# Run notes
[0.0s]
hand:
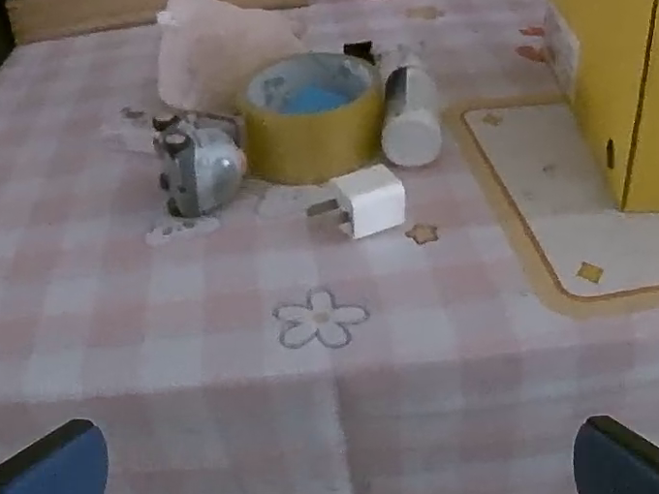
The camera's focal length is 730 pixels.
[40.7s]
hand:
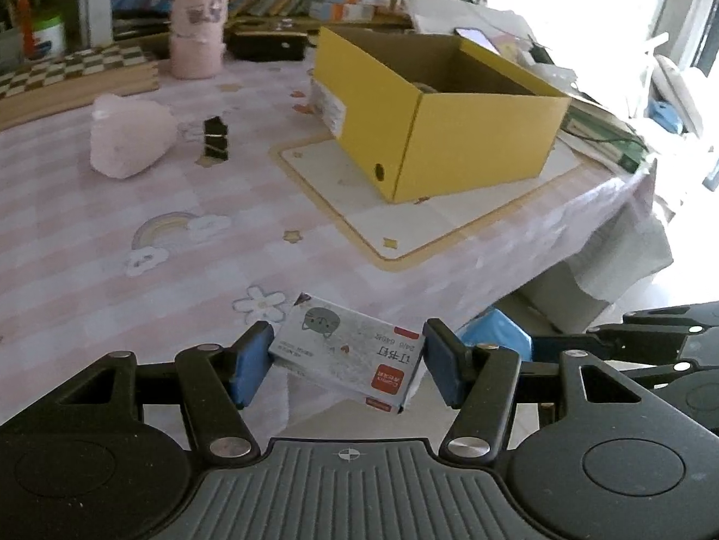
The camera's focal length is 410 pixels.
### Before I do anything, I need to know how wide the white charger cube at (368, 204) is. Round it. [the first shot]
The white charger cube at (368, 204): about 3 centimeters.

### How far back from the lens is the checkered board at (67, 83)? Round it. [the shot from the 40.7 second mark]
Depth: 42 centimeters.

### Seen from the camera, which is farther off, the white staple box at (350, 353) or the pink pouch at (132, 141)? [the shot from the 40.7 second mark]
I think the pink pouch.

